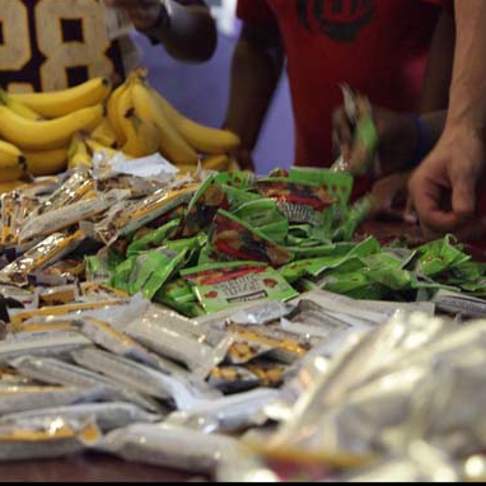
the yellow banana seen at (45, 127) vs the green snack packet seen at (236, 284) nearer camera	The green snack packet.
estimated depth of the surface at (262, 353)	1.18 metres.
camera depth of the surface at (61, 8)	2.43 metres.
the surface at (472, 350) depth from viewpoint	0.89 metres.
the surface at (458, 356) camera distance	0.88 metres.
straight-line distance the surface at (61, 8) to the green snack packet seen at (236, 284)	1.16 metres.
